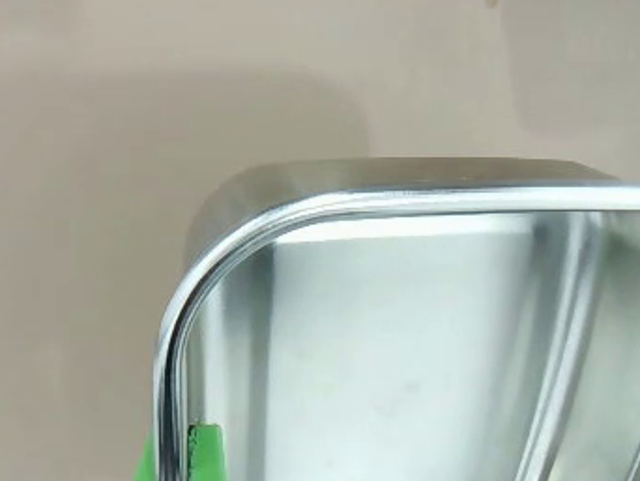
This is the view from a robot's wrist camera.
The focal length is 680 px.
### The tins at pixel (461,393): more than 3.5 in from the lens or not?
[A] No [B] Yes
[B] Yes

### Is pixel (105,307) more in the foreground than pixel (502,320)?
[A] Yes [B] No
[B] No

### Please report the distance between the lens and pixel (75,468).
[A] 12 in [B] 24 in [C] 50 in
[A] 12 in

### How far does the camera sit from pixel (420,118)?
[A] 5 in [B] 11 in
[B] 11 in

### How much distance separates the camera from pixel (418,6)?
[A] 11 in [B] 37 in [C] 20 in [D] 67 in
[A] 11 in

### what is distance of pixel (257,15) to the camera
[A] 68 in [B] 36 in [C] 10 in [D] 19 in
[C] 10 in

